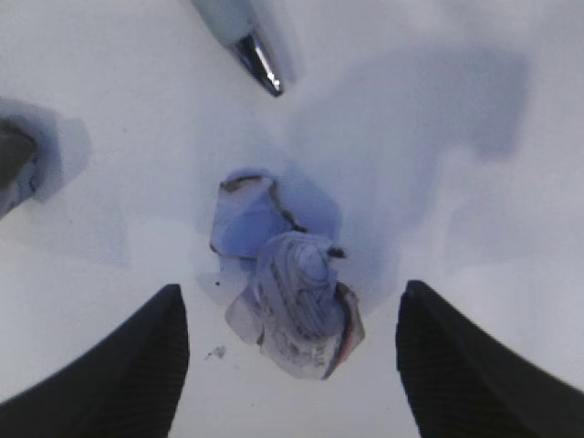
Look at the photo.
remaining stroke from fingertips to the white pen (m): 0.008
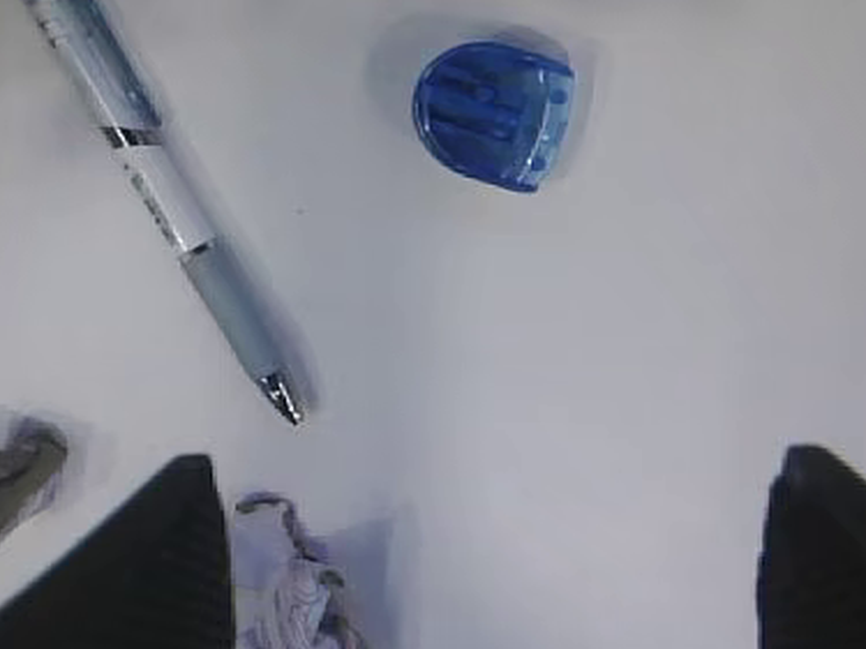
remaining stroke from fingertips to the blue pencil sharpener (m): 0.186
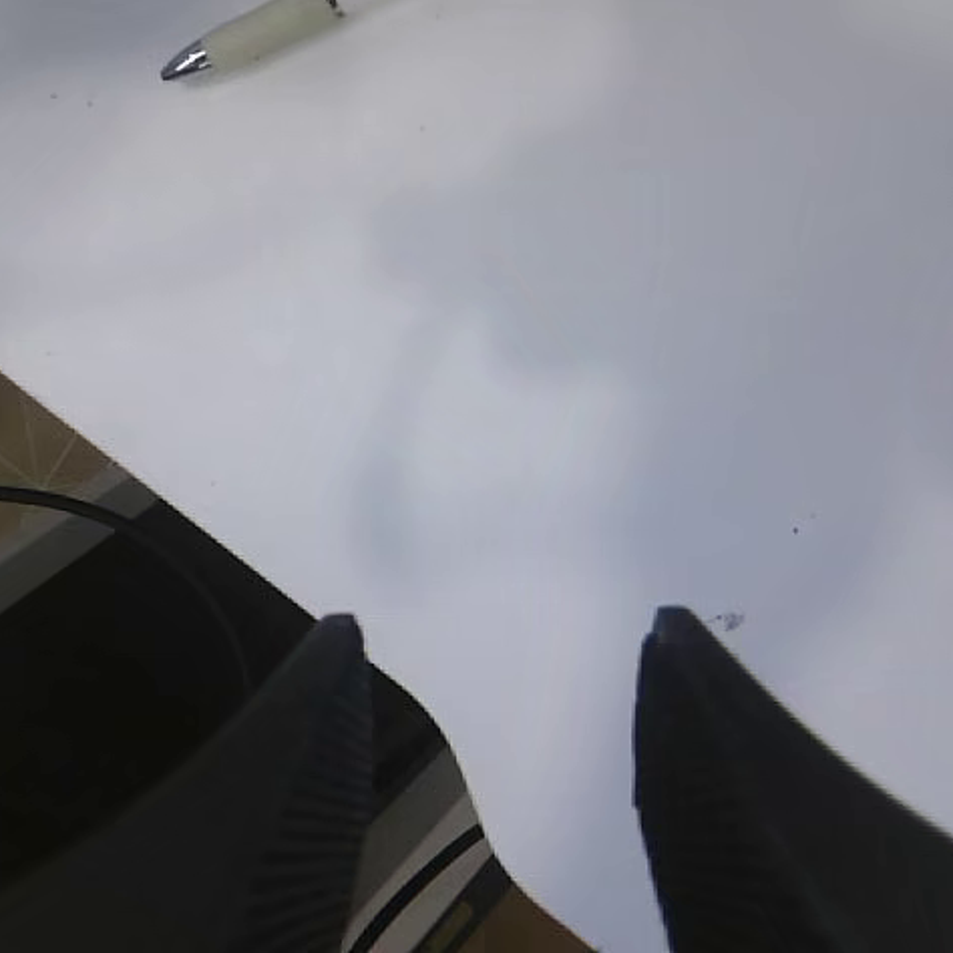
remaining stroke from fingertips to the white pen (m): 0.202
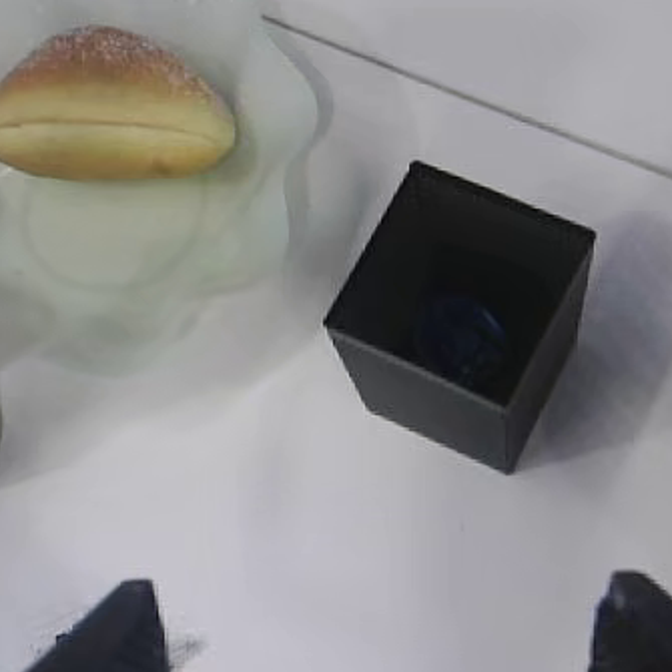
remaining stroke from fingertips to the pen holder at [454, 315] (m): 0.300
